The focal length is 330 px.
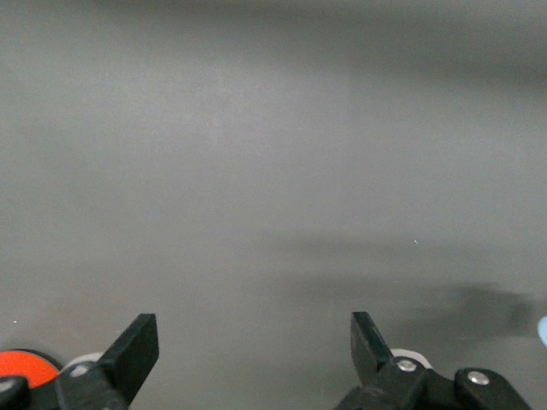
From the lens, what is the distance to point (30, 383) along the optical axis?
1.787ft

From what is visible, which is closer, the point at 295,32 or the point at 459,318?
the point at 295,32

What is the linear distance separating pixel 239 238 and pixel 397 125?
1.062 feet

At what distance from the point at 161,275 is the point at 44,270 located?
0.21 metres

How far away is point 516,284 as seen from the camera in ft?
1.89

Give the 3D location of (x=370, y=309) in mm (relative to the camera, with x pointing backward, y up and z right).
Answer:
(-584, -179, 167)

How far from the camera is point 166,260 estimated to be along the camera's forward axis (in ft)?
1.89

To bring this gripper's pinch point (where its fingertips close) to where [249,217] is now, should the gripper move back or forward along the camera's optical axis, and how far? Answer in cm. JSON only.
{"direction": "forward", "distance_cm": 39.9}

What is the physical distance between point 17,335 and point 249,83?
0.61 metres

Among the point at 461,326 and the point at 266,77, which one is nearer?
the point at 266,77

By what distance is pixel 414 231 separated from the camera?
56.5cm

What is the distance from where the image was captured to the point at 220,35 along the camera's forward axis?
0.52 meters

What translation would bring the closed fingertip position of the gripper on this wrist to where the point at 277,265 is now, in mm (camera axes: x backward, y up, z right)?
(-410, -36, 12)

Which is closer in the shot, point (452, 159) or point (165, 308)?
point (452, 159)

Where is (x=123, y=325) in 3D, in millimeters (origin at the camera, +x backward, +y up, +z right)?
(-594, -212, -276)

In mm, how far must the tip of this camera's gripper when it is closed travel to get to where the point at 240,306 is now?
439

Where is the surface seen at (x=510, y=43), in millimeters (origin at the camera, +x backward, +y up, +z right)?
(-522, 262, 372)

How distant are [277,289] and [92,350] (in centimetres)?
35.9

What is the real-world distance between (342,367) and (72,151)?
0.60 meters

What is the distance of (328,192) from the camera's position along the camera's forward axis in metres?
0.56

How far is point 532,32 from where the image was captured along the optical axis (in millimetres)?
519

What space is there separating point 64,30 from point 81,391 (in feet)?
2.01

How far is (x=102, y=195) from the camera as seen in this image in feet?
1.84

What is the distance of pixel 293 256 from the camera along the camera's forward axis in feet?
1.88

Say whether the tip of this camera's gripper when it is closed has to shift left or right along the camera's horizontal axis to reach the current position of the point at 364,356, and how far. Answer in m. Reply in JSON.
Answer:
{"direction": "right", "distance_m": 0.045}
